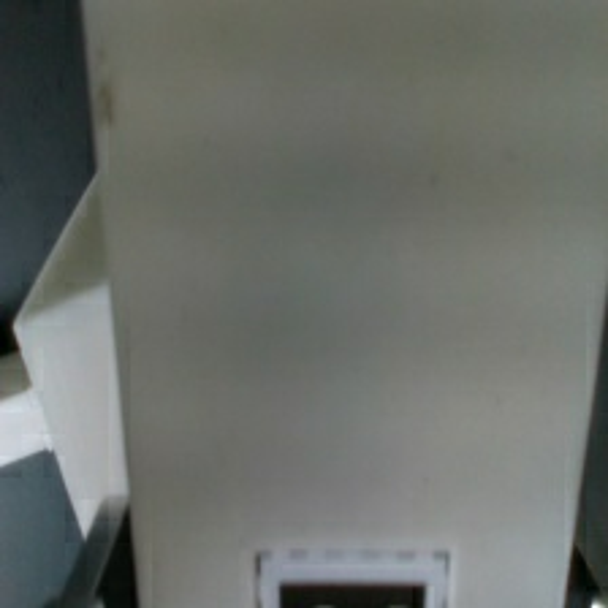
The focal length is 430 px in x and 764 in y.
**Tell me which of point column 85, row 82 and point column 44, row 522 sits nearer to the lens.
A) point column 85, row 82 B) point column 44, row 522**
A

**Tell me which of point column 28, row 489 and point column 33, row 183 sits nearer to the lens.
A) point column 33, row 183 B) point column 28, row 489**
A

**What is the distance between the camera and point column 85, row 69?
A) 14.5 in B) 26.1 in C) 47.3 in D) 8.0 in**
D

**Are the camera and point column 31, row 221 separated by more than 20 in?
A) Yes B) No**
B

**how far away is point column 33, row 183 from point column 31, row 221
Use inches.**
0.5 in

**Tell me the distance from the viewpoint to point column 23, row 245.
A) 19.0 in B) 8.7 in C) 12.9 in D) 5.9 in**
B

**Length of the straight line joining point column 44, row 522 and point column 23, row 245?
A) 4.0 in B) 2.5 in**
A

